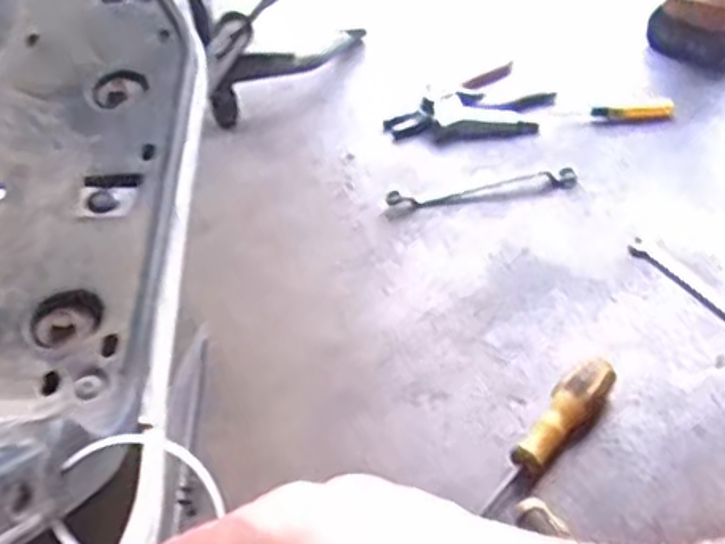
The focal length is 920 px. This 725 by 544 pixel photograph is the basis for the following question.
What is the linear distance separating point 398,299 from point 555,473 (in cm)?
22.5

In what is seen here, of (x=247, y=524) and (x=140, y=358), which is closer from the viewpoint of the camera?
(x=247, y=524)

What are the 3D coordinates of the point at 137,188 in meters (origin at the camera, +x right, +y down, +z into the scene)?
(-0.114, -0.042, 0.469)

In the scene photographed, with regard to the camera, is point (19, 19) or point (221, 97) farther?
point (221, 97)

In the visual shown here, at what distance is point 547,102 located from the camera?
1068 millimetres

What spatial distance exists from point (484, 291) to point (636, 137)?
31.4cm

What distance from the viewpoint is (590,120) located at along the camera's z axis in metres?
1.034

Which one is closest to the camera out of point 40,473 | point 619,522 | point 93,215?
point 40,473

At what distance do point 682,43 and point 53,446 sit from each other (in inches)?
40.51

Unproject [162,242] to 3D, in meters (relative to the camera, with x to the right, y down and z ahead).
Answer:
(-0.094, -0.014, 0.436)

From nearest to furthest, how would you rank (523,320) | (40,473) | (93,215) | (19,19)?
(40,473) → (93,215) → (19,19) → (523,320)

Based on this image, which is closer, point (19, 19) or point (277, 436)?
point (19, 19)

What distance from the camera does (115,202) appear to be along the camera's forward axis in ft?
1.525

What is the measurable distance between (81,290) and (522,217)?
1.888 ft

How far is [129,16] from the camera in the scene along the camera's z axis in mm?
556

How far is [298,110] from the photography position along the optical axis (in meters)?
1.101

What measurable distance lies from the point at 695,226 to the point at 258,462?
479 mm

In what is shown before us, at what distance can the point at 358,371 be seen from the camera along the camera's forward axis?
76.4 centimetres

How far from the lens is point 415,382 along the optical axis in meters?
0.752

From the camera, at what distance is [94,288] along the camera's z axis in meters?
0.416

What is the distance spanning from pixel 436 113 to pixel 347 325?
0.329 m

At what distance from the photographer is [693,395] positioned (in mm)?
730

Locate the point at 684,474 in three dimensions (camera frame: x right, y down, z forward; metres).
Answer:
(0.238, 0.150, 0.671)
